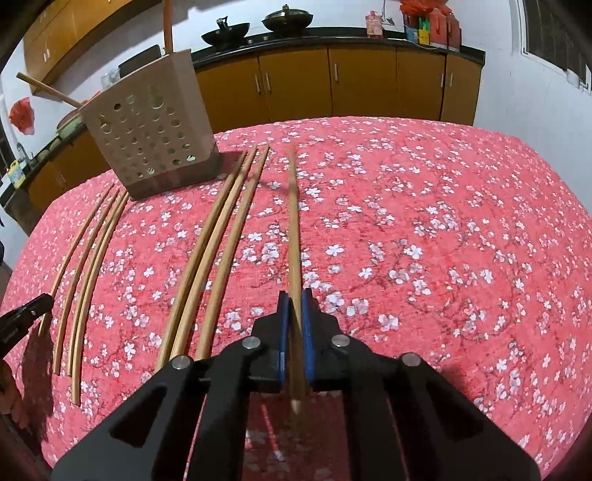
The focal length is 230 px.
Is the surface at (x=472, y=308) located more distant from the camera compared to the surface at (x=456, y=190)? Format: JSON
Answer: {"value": false}
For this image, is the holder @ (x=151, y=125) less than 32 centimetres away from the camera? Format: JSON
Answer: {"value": true}
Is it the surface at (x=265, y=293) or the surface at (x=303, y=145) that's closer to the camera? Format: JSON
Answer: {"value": "surface at (x=265, y=293)"}
